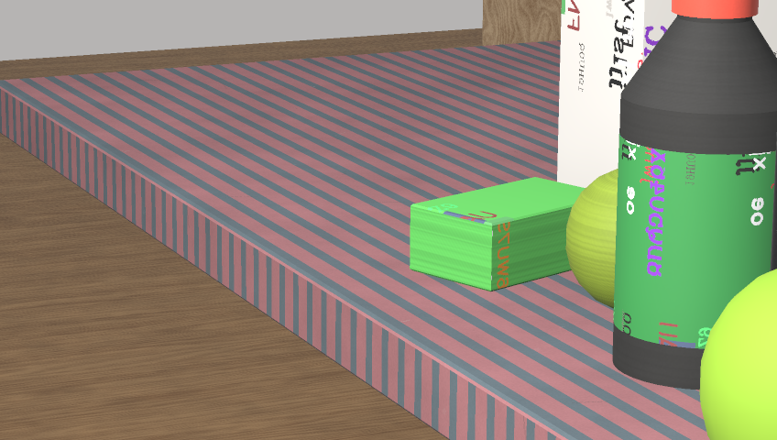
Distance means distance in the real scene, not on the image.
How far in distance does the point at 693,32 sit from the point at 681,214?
0.206ft

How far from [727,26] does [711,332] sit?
14.7cm

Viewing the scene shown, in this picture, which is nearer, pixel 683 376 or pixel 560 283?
pixel 683 376

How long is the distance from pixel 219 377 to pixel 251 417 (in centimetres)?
16.8

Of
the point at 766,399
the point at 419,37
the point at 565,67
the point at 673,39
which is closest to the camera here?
the point at 766,399

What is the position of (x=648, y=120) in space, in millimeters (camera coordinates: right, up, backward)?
(89, 34, -832)

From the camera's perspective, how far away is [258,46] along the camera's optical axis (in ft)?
18.119

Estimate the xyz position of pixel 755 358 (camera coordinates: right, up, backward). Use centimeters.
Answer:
(10.5, -4.0, -69.6)

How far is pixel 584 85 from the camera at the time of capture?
1.051 meters

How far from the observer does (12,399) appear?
300.8 centimetres

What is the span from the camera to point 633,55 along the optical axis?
3.317ft

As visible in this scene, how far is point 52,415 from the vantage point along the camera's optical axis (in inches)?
116.01

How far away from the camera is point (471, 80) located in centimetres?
141.3

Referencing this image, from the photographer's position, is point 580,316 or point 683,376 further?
point 580,316

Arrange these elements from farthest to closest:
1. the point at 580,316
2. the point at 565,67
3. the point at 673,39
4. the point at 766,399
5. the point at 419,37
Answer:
the point at 419,37, the point at 565,67, the point at 580,316, the point at 673,39, the point at 766,399

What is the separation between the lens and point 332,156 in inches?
47.58

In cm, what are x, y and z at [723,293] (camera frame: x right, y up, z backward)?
(11.5, -2.5, -83.5)

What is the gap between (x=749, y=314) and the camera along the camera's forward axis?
706 millimetres

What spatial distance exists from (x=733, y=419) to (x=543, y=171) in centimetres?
48.4

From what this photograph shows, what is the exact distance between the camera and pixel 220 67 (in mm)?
1447

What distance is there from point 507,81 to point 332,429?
1.536 metres

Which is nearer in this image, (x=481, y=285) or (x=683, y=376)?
(x=683, y=376)

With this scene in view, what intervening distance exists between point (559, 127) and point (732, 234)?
0.825 ft
